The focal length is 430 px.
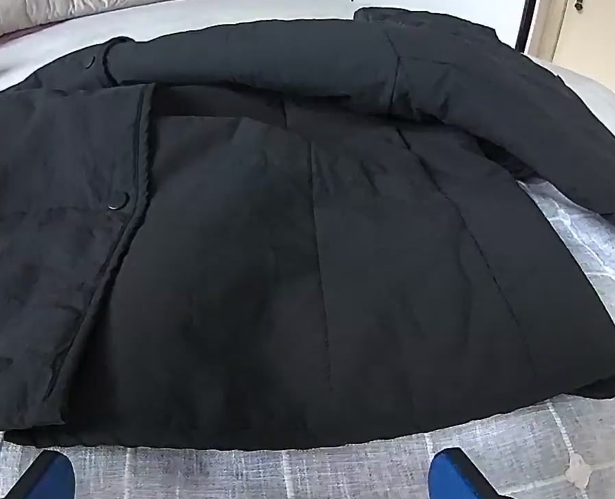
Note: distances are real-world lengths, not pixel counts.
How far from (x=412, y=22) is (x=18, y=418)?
783 millimetres

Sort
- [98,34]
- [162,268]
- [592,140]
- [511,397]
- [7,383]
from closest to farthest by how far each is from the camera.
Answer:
[7,383], [511,397], [162,268], [592,140], [98,34]

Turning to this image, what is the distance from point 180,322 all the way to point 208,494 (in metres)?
0.08

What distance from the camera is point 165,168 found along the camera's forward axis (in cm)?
25.8

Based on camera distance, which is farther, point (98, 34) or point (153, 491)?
point (98, 34)

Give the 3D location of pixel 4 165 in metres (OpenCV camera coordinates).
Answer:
(-0.233, -0.079, 0.270)

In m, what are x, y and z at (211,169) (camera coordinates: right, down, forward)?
(-0.058, -0.050, 0.254)

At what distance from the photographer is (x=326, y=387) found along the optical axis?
170 millimetres

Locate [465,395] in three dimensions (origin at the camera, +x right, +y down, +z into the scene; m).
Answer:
(0.072, 0.062, 0.173)

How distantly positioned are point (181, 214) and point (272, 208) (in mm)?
51

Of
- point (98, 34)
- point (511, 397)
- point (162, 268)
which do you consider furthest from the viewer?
point (98, 34)

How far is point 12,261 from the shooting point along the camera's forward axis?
0.677 ft

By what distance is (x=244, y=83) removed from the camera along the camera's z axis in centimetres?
36.4

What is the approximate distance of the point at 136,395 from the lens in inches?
6.09

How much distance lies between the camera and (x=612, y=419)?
177mm

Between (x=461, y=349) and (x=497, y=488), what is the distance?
0.216 ft

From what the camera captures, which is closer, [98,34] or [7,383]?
[7,383]

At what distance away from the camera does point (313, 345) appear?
182 millimetres

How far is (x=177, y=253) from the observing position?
0.21m

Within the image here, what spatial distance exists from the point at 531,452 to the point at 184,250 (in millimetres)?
199

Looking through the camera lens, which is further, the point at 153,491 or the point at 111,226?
the point at 111,226

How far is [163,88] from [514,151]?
319mm

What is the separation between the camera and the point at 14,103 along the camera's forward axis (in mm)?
305
